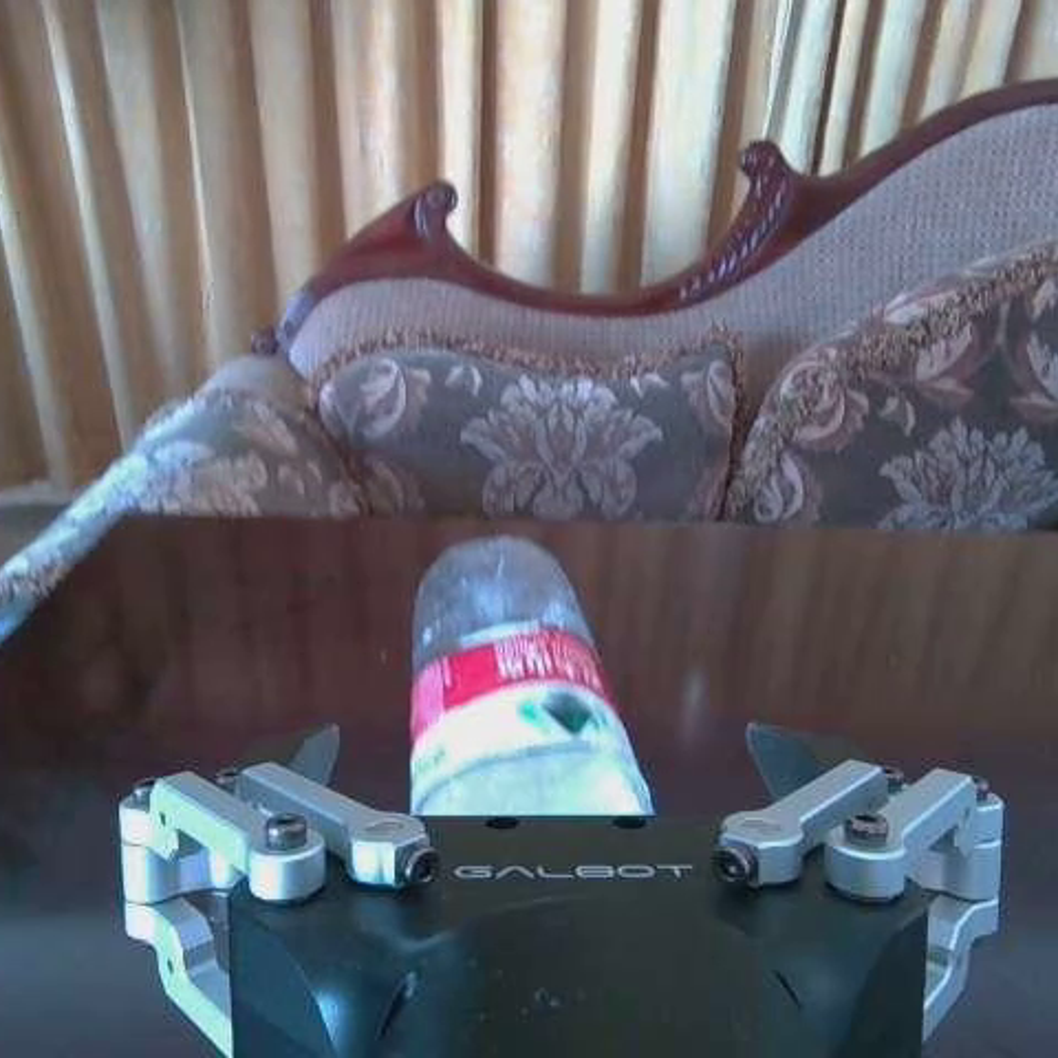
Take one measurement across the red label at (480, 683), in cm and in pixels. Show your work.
True span: about 5.9 cm
Edge pixels: (413, 697), (597, 661)
Span in the image = sqrt((597 - 413)^2 + (697 - 661)^2) = 187 px
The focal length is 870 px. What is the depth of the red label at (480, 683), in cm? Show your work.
Distance from the camera = focal length * true span / span in the image = 870 * 5.9 / 187 = 27.4 cm
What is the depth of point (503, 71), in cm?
188.6
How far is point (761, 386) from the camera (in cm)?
144.4
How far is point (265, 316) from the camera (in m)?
2.151
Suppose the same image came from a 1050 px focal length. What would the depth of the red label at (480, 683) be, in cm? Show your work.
Distance from the camera = focal length * true span / span in the image = 1050 * 5.9 / 187 = 33.1 cm
